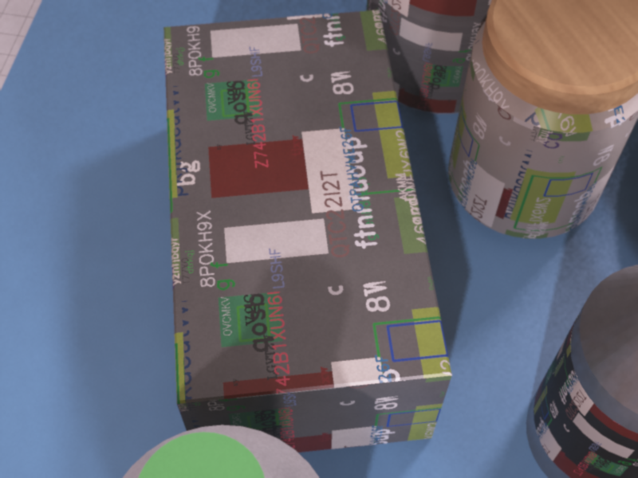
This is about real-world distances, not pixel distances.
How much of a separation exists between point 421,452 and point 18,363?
0.165 metres

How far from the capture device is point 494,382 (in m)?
0.372

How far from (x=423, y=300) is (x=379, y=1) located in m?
0.150

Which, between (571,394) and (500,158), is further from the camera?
(500,158)

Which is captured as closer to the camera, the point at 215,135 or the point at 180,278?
the point at 180,278

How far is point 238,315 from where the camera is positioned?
1.035 ft

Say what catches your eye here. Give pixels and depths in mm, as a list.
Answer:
- box (297, 236): 332 mm

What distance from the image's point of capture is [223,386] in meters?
0.302

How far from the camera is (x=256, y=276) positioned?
0.323m

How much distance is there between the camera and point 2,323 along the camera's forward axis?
385 mm

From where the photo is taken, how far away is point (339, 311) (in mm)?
316

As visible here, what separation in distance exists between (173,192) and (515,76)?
0.130 meters

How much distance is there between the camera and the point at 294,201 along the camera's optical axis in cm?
33.9

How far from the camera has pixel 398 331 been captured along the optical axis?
1.026 feet

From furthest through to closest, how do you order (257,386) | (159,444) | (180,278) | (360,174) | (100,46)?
1. (100,46)
2. (360,174)
3. (180,278)
4. (257,386)
5. (159,444)

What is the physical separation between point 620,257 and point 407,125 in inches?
4.48

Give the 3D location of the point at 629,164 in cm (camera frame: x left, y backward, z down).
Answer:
(-14.3, -42.7, -3.4)

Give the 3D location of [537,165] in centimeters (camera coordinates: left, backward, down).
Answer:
(-8.4, -35.5, -2.8)
